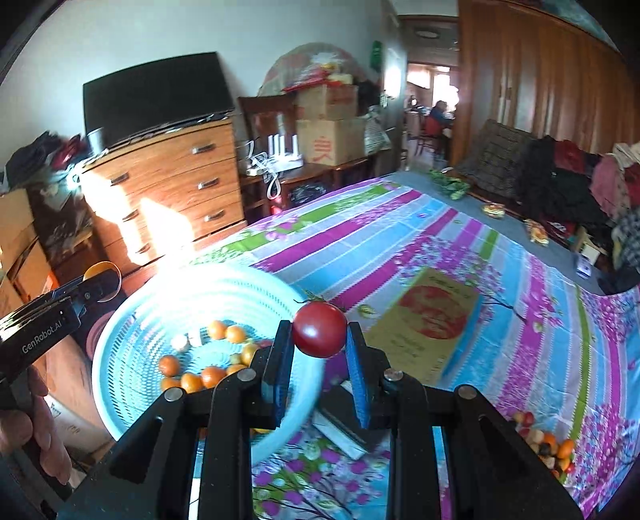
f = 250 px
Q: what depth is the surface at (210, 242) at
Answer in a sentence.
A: Along the camera's viewing axis, the surface at (210, 242) is 1263 mm out.
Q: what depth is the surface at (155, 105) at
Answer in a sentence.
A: Along the camera's viewing axis, the surface at (155, 105) is 834 mm out.
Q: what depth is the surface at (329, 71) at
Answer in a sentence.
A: Along the camera's viewing axis, the surface at (329, 71) is 1355 mm out.
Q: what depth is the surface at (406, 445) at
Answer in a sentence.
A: Along the camera's viewing axis, the surface at (406, 445) is 47 mm out.
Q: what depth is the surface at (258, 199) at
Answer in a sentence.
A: Along the camera's viewing axis, the surface at (258, 199) is 1459 mm out.
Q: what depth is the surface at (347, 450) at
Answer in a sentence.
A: Along the camera's viewing axis, the surface at (347, 450) is 250 mm out.
